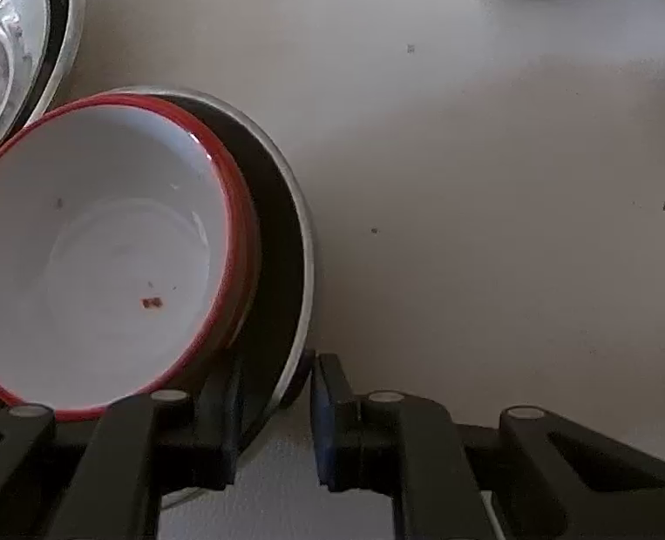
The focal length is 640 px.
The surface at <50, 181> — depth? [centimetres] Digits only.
17
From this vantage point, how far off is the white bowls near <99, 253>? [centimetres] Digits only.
17
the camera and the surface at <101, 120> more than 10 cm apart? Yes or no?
Yes.
